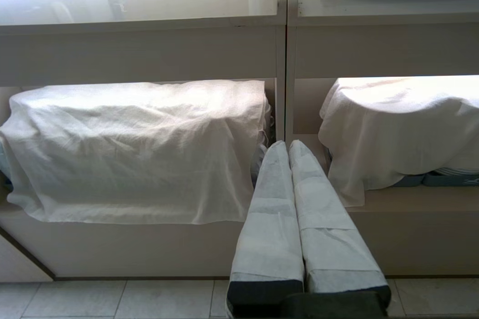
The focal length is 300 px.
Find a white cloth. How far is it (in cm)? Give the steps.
Position in the image: (129, 153)
Endpoints: (5, 152), (254, 152)
Apparent size = 254 - 5 = 249 px
True size: about 68.7 cm
Depth = focal length * true size / apparent size = 300 * 68.7 / 249 = 82.8 cm
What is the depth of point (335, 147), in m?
0.880
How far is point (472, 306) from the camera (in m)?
1.033
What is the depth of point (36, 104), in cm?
85.5
